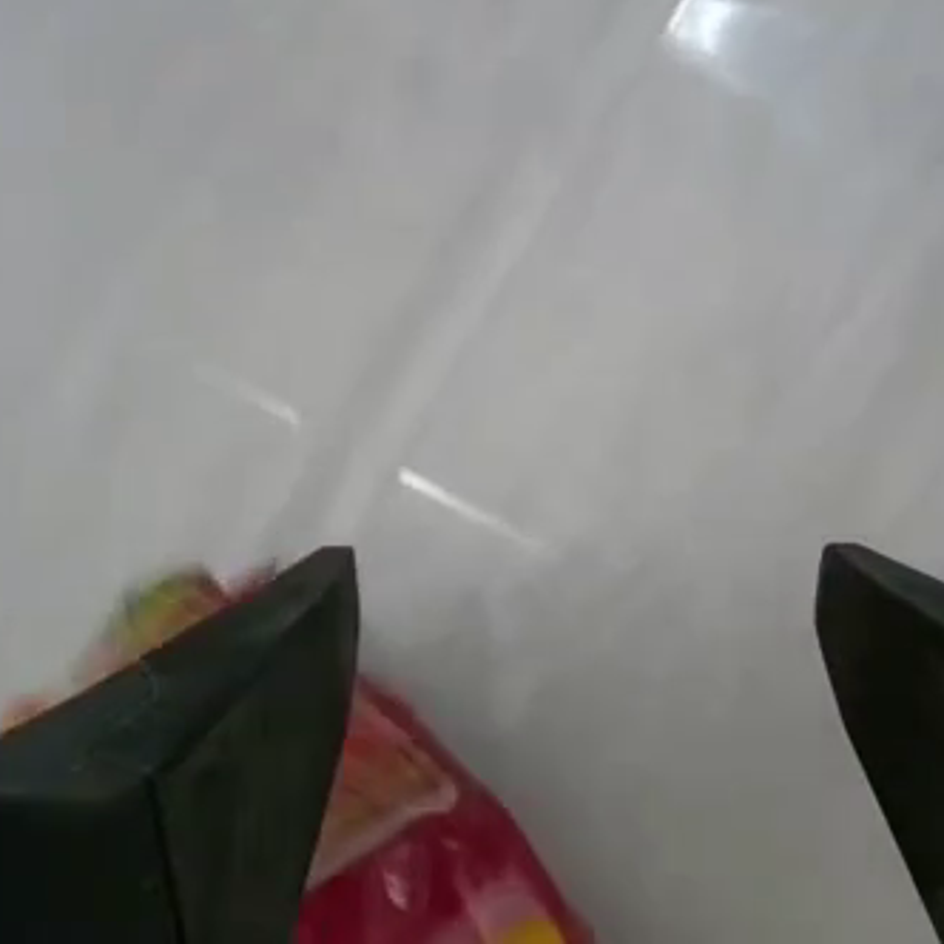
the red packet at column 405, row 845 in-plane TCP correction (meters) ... 0.025 left and 0.041 down
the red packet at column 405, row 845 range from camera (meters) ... 0.128
